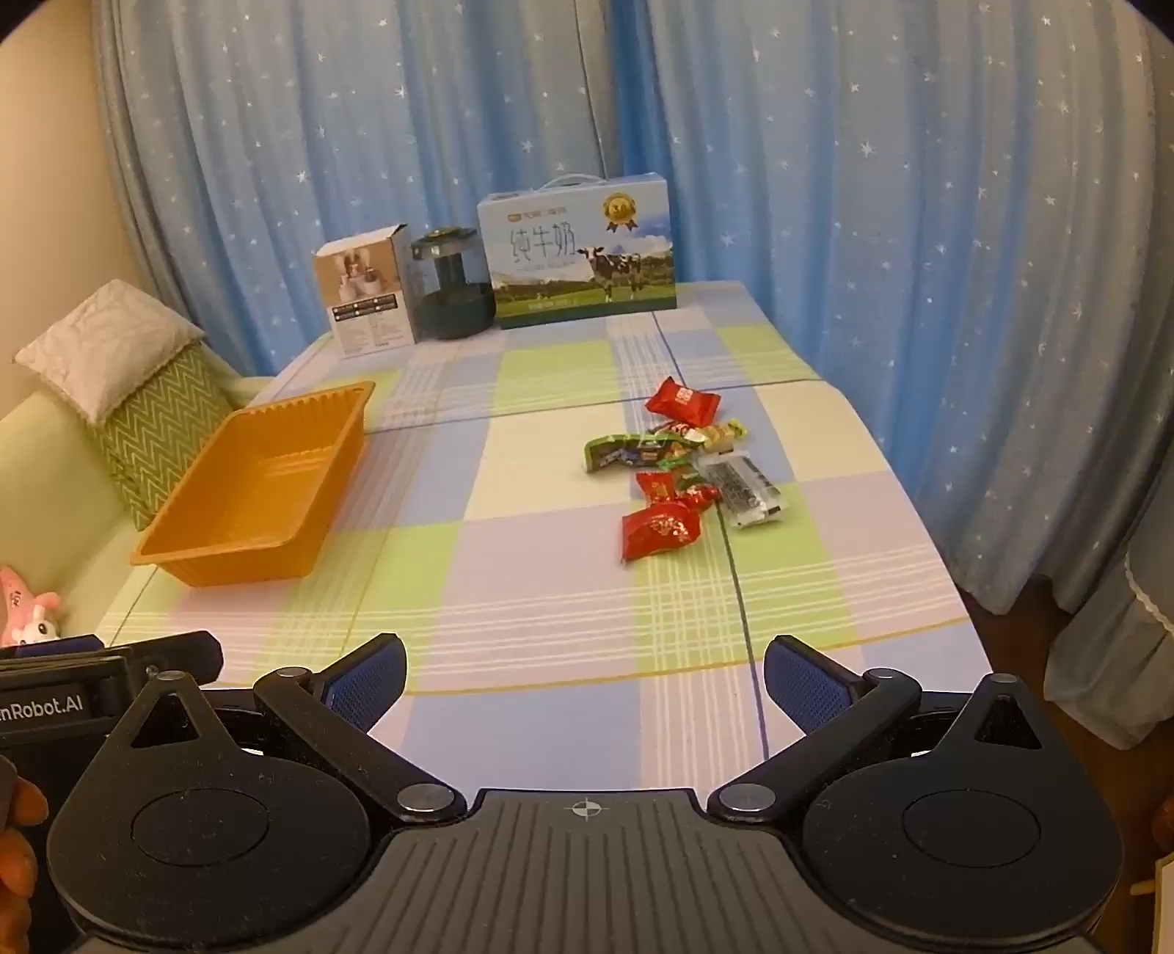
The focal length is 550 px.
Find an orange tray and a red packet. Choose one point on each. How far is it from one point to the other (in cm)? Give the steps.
Orange tray: pixel (250, 511), depth: about 53.7 cm
Red packet: pixel (679, 402), depth: about 54.5 cm
Gap in the image plane: about 48.3 cm
Depth gap = 54.5 - 53.7 = 0.8 cm
Total distance = sqrt(gap in the image plane^2 + depth gap^2) = sqrt(48.3^2 + 0.8^2) = 48.3 cm
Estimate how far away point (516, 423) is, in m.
0.595
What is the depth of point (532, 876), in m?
0.045
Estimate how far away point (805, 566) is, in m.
0.388
